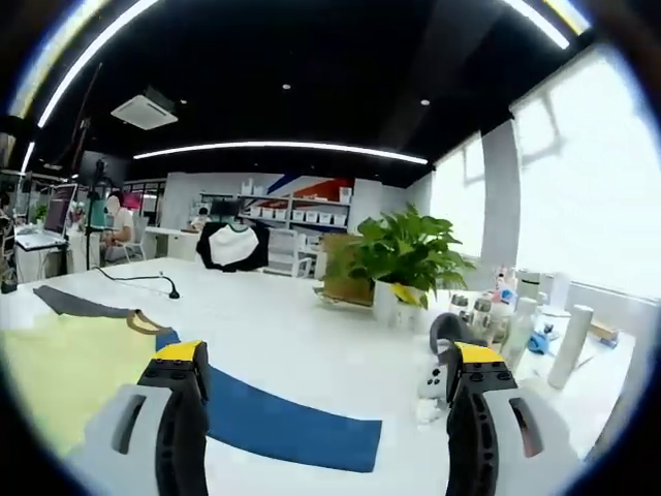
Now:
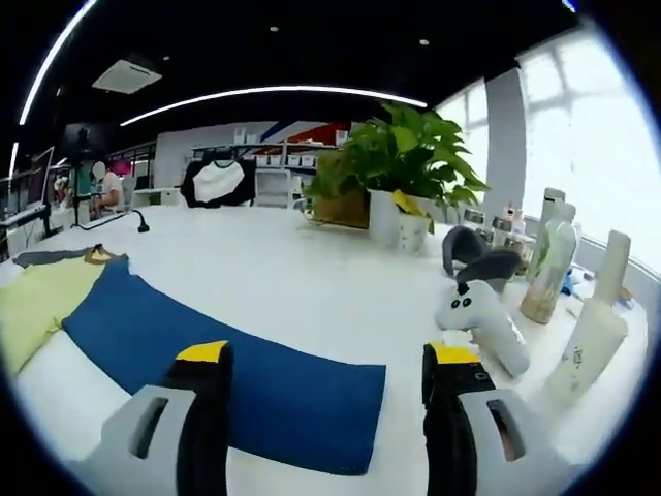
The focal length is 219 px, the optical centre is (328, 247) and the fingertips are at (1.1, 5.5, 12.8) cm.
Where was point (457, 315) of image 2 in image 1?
[430, 389]
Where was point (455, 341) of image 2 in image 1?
[427, 406]
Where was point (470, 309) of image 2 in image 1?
[438, 386]
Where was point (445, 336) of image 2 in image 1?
[421, 403]
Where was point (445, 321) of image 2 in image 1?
[422, 392]
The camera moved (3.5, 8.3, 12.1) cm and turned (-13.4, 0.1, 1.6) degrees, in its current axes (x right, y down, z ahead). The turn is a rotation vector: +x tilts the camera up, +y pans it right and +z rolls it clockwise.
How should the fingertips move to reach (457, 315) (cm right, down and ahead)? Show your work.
Same point in image 1: (430, 389)
Lens distortion: too large to triangulate
Depth by eye ≈ 18.3 cm
Right of the camera ≈ 12.9 cm
Down from the camera ≈ 6.8 cm
Offset = (right, down, depth) - fingertips = (12.9, 6.8, 18.3) - (1.1, 5.5, 12.8) = (11.8, 1.3, 5.5) cm
Between the fingers? no
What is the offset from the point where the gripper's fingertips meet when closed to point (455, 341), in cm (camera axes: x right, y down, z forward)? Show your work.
Same point in image 1: (427, 406)
Lens distortion: too large to triangulate
Depth by eye ≈ 15.5 cm
Right of the camera ≈ 11.2 cm
Down from the camera ≈ 8.3 cm
Offset = (right, down, depth) - fingertips = (11.2, 8.3, 15.5) - (1.1, 5.5, 12.8) = (10.1, 2.8, 2.7) cm
Between the fingers? no
